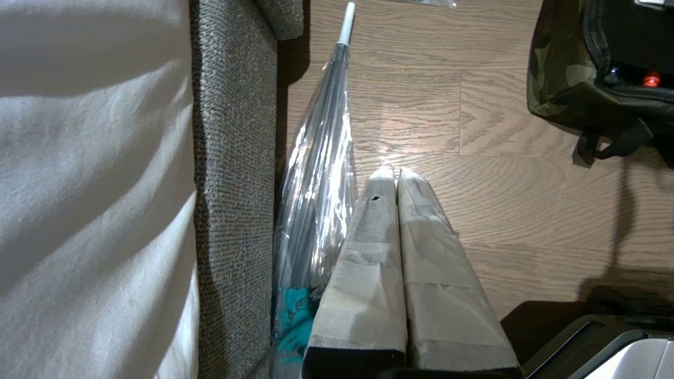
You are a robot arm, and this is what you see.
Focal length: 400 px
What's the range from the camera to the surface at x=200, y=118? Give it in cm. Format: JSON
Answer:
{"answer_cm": 29.8}
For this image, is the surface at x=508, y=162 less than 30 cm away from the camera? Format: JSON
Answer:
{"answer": false}
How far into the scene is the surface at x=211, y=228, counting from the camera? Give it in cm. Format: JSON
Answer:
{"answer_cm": 30.6}
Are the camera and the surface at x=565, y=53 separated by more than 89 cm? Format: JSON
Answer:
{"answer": false}
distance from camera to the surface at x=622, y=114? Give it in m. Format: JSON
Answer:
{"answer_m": 0.464}
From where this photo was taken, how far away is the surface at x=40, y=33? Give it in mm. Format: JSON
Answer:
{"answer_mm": 151}
